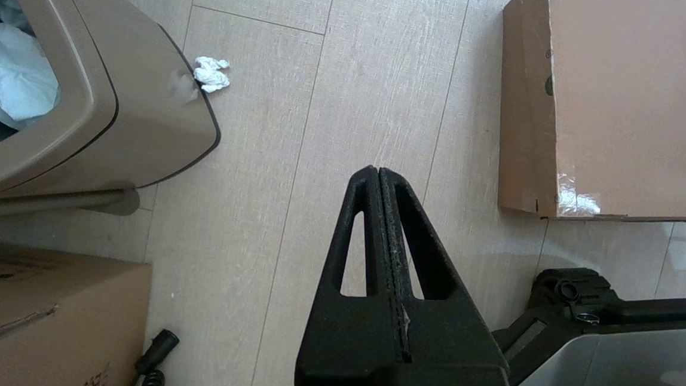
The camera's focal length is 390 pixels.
Q: Depth of the shoebox at pixel (630, 97) from the viewer?
a) 100 cm b) 70 cm c) 49 cm
A: c) 49 cm
Q: Compared with the spot at (255, 370), is the spot at (119, 144) closer to the camera?
a) Yes b) No
A: a) Yes
Q: From the camera's point of view, is the spot at (524, 10) more than 30 cm away?
a) Yes b) No
A: a) Yes
Q: If I'm looking through this camera, how far away is the spot at (670, 134)?
a) 48 cm b) 181 cm c) 349 cm d) 93 cm
A: a) 48 cm
Q: how far is it the spot at (670, 134) to the shoebox at pixel (630, 97)
a) 7 cm b) 12 cm
A: a) 7 cm
